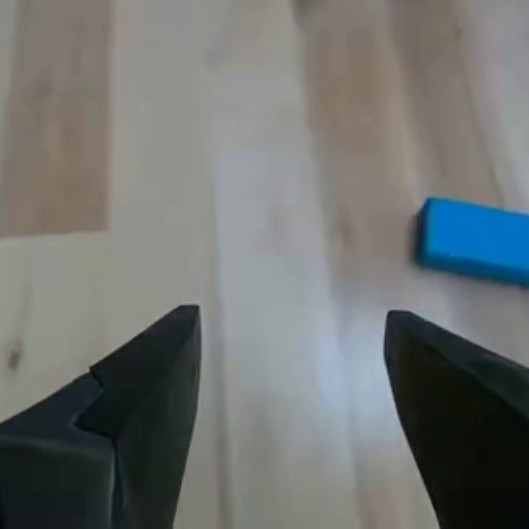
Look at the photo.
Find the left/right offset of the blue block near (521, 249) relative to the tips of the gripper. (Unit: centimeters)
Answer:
9.2 centimeters to the right.
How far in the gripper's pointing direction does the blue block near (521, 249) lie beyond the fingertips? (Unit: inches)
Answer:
3.5 inches.
